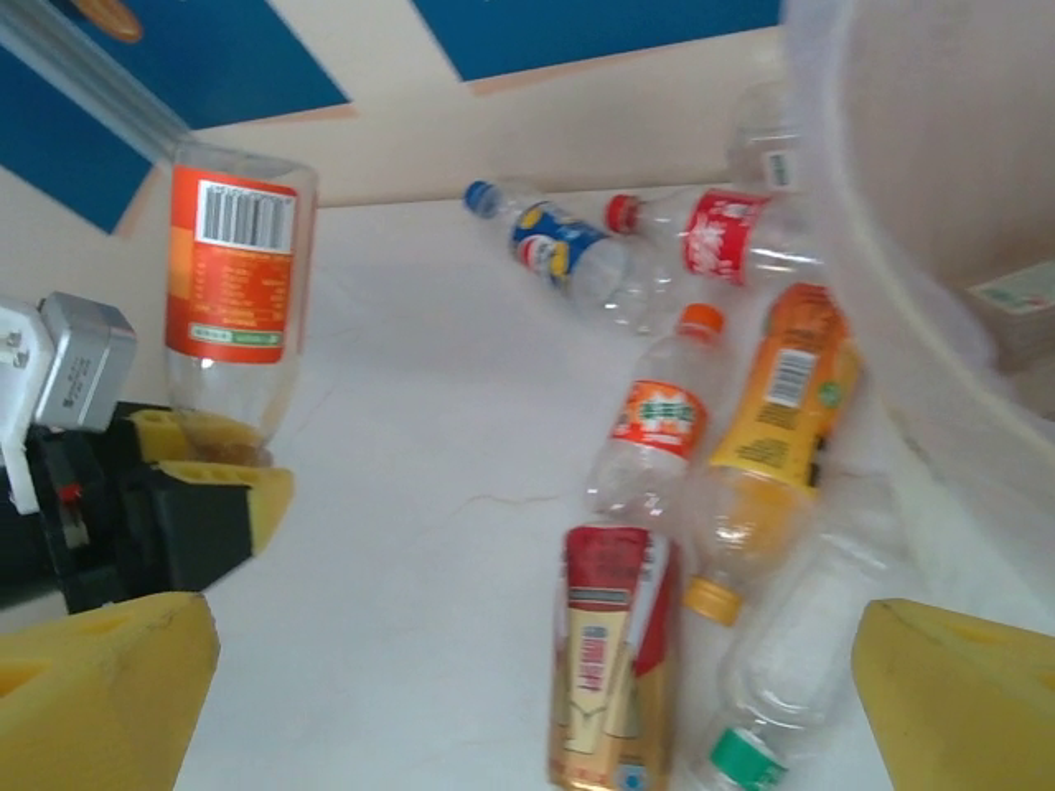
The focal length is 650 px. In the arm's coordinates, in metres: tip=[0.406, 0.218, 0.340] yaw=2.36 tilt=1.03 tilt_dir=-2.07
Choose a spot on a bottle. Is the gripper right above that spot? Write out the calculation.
Bottle: pixel (243, 206)
Where the gripper would land: (769, 715)
Offset right in the image ≈ -0.140 m
Offset up in the image ≈ 0.171 m
Image right, in the arm's axes = (cos(yaw), sin(yaw)) = (cos(2.36), sin(2.36)) = (-0.710, 0.704)
Image up, in the arm's axes = (-sin(yaw), cos(yaw)) = (-0.704, -0.710)
Move = offset right × image right + offset up × image up = -0.140 × (-0.710, 0.704) + 0.171 × (-0.704, -0.710) = (-0.021, -0.220) m
New position = tip + move = (0.406, 0.218) + (-0.021, -0.220) = (0.385, -0.002) m
Distance to move = √((-0.021)² + (-0.220)²) = 0.221 m
Lined up (within 0.02 m)? 0.221 ≥ 0.02, so no
